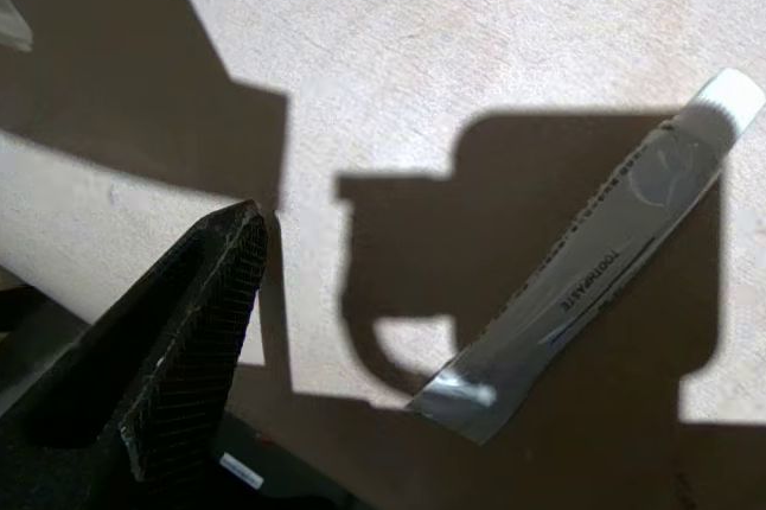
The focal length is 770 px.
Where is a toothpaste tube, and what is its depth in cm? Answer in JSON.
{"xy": [589, 271], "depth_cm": 11.8}
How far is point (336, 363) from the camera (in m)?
0.135
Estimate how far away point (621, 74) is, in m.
0.128
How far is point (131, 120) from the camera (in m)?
0.133
